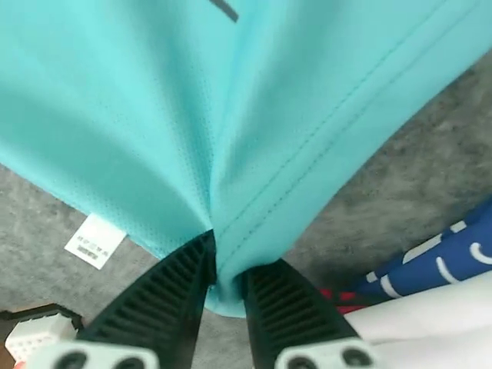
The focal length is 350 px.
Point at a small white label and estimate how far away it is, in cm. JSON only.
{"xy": [94, 241], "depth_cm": 19.2}
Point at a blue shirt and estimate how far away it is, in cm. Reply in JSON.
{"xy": [430, 265], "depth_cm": 14.4}
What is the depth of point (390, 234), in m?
0.158
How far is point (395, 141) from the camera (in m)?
0.132
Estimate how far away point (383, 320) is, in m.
0.138
